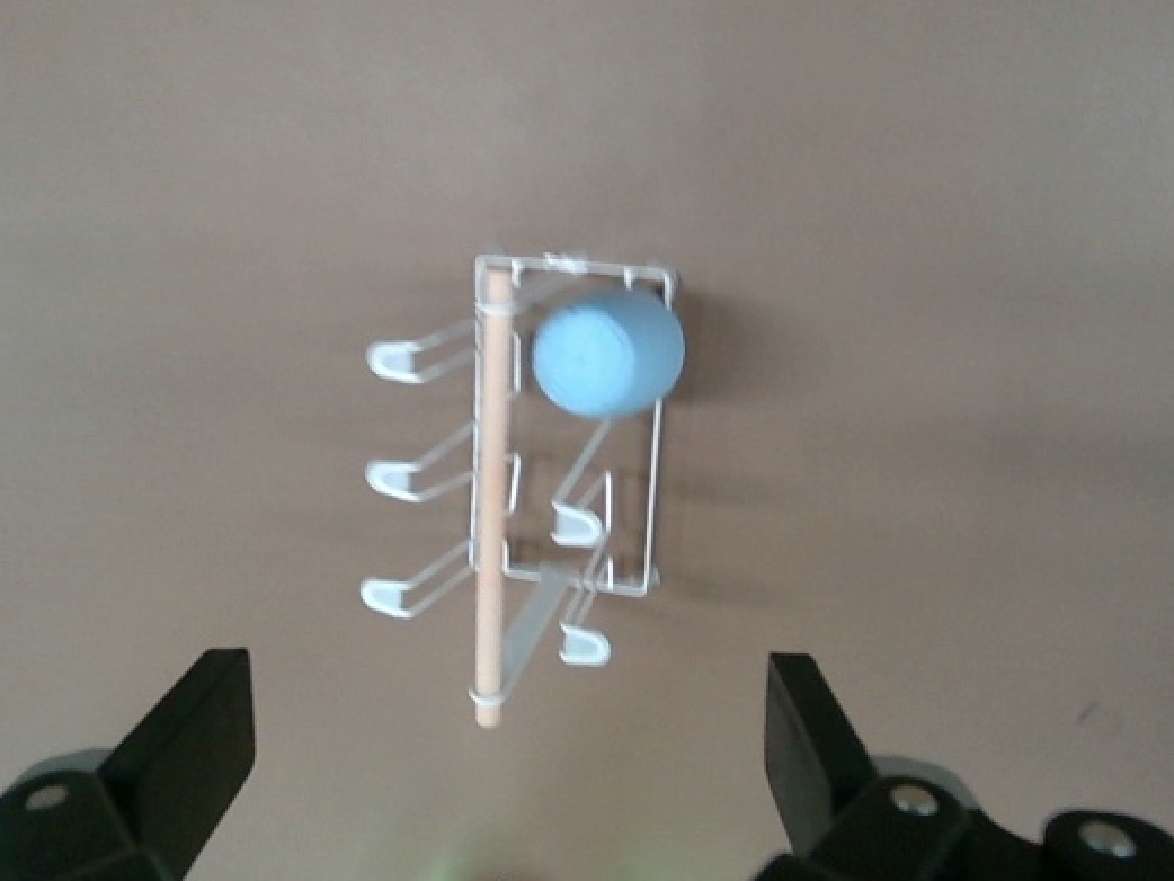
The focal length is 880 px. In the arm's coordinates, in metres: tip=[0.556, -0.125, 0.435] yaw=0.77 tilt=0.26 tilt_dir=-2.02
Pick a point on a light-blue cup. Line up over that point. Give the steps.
Light-blue cup: at (609, 354)
Spot straight below the gripper: (705, 354)
Offset right in the picture: about -0.033 m
Offset up in the picture: about 0.024 m
Picture right, in the arm's axes = (cos(yaw), sin(yaw)) = (cos(0.77), sin(0.77)) = (0.718, 0.696)
Picture up, in the arm's axes = (-sin(yaw), cos(yaw)) = (-0.696, 0.718)
Move = offset right * picture right + offset up * picture up = -0.033 * (0.718, 0.696) + 0.024 * (-0.696, 0.718) = (-0.040, -0.006) m
Target = tip + move = (0.556, -0.125) + (-0.040, -0.006) = (0.516, -0.131) m
Distance to move = sqrt((-0.040)^2 + (-0.006)^2) = 0.040 m
Lined up before the move (within 0.02 m)? 0.040 >= 0.02, so no
